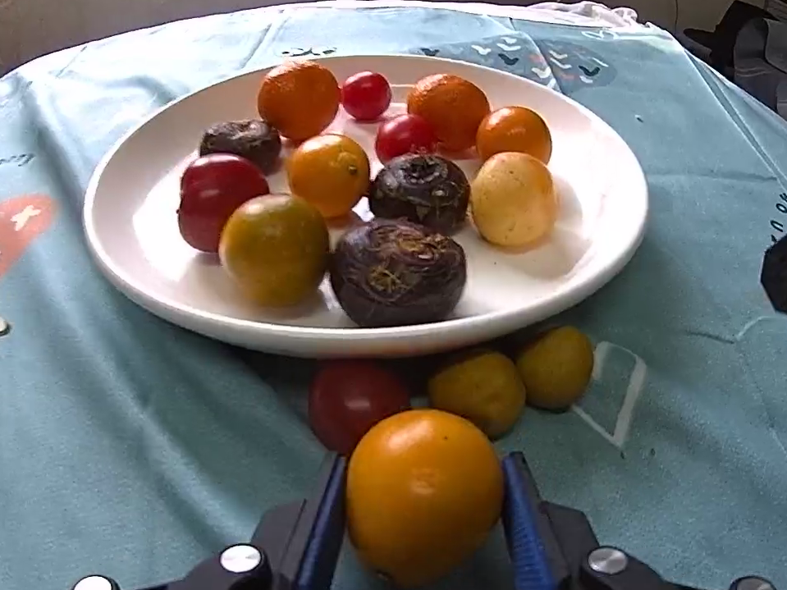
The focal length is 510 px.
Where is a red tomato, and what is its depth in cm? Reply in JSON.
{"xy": [357, 399], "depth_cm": 13.7}
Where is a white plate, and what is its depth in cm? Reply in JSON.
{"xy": [595, 276], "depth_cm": 15.1}
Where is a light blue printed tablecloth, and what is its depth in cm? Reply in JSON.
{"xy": [12, 473], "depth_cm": 12.6}
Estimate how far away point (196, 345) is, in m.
0.160
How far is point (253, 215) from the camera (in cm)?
15.3
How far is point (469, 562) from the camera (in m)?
0.126
